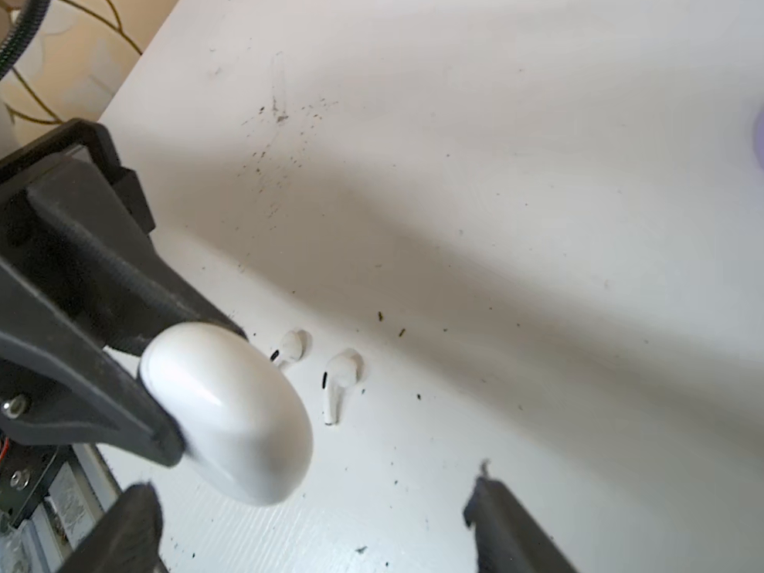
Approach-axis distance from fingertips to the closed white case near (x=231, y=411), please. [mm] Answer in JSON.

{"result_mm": 21}

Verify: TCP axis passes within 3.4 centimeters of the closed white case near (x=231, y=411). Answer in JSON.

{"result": true}

